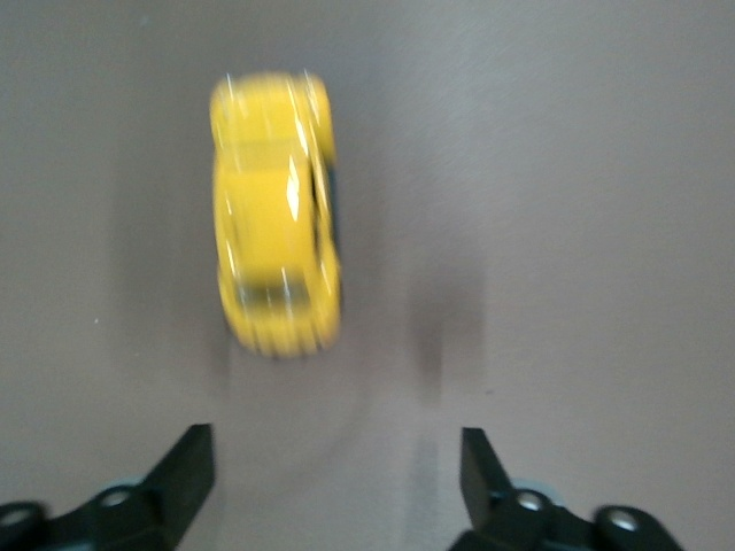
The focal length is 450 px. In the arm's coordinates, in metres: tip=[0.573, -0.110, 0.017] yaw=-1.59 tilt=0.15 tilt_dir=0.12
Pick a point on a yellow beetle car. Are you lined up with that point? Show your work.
Yellow beetle car: pixel (271, 117)
Where the gripper would land: (345, 422)
Gap right in the image ≈ -0.021 m
Gap up in the image ≈ 0.116 m
Image right, in the arm's axes = (cos(yaw), sin(yaw)) = (cos(-1.59), sin(-1.59)) = (-0.019, -1.000)
Image up, in the arm's axes = (-sin(yaw), cos(yaw)) = (1.000, -0.019)
Move = gap right × image right + gap up × image up = -0.021 × (-0.019, -1.000) + 0.116 × (1.000, -0.019) = (0.116, 0.019) m
New position = tip + move = (0.573, -0.110) + (0.116, 0.019) = (0.689, -0.091) m
Distance to move = √(0.116² + 0.019²) = 0.118 m
Lined up (within 0.02 m)? 0.118 ≥ 0.02, so no
